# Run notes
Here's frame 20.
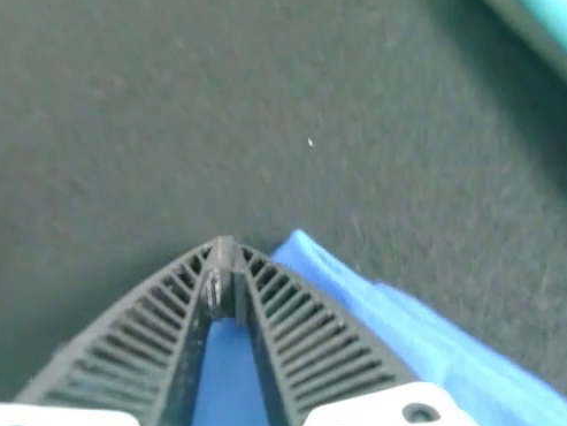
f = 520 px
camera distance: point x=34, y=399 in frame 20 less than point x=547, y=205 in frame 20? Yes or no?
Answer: yes
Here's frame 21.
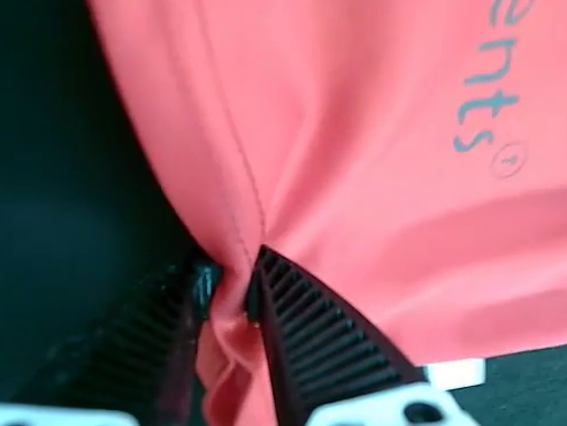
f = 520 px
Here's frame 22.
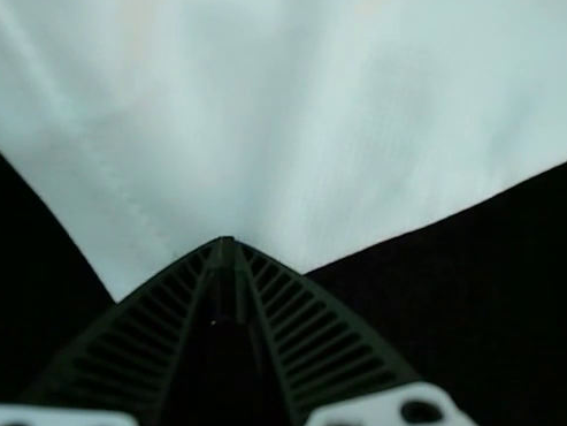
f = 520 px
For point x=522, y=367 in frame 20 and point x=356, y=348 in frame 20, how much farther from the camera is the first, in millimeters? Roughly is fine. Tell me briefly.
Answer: About 33 millimetres further away.
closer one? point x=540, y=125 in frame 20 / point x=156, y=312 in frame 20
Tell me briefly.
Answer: Point x=156, y=312 in frame 20, it seems.
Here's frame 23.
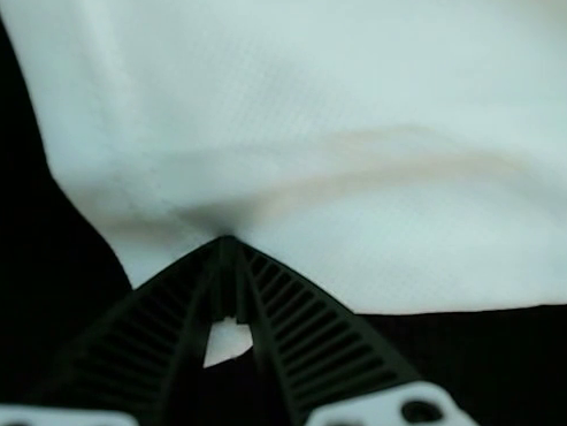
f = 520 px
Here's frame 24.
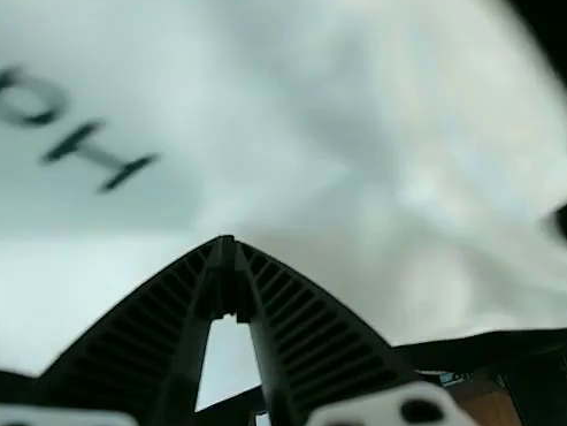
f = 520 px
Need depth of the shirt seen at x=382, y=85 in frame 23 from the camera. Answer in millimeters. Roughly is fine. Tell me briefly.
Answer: It's about 131 millimetres away.
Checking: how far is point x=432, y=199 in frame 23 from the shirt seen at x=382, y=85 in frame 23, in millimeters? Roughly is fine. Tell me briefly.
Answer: Roughly 34 millimetres.
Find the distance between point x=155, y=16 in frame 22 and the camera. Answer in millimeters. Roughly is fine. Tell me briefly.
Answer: Maybe 121 millimetres.
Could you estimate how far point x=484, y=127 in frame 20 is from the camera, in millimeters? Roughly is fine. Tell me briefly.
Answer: Roughly 159 millimetres.
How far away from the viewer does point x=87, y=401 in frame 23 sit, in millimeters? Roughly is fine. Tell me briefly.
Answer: It's about 88 millimetres away.
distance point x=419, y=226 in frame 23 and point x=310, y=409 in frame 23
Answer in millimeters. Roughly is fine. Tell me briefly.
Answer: 69 millimetres
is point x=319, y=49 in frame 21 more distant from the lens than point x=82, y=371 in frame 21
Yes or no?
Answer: yes
